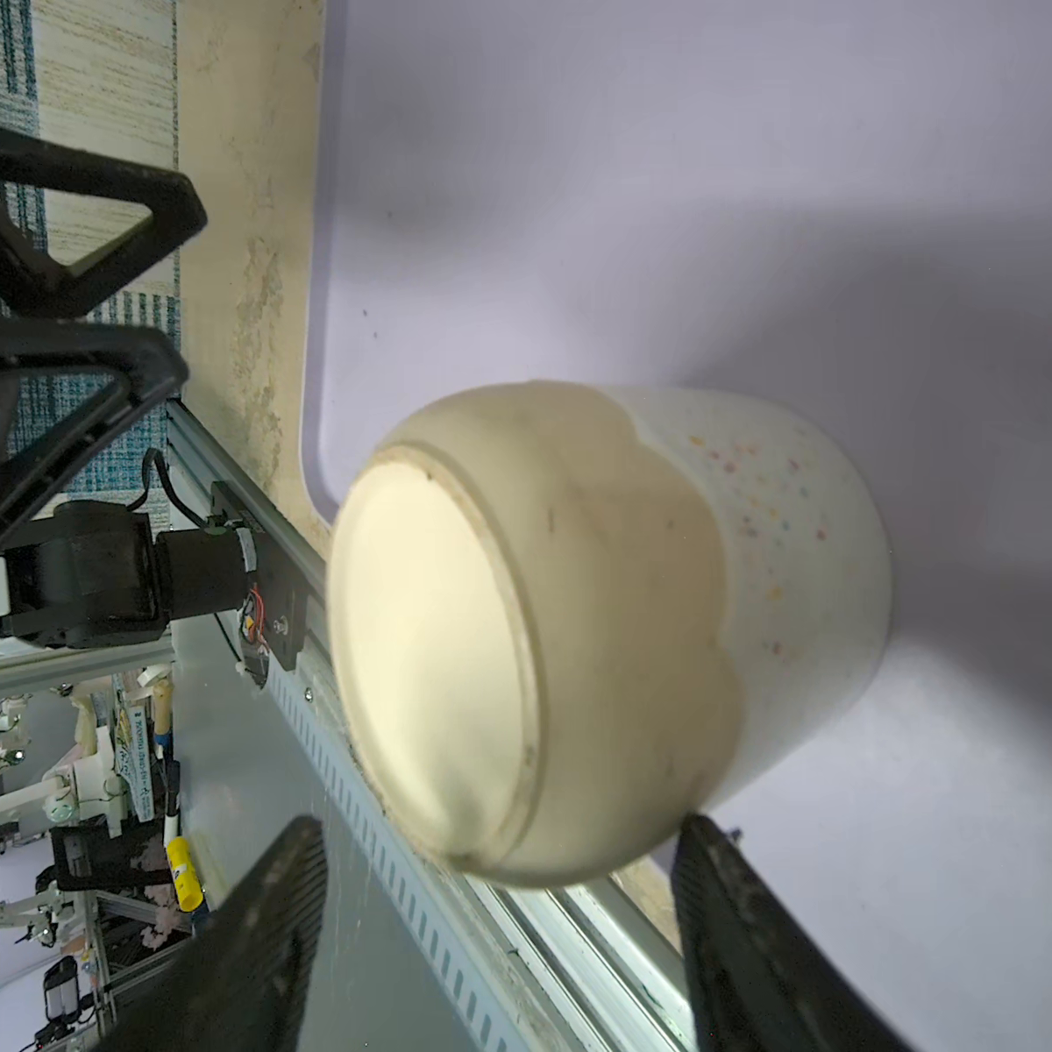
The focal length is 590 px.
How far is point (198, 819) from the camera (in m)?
0.719
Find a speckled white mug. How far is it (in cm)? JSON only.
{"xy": [611, 560], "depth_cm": 8.0}
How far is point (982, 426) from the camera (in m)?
0.113
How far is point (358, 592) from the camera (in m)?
0.104
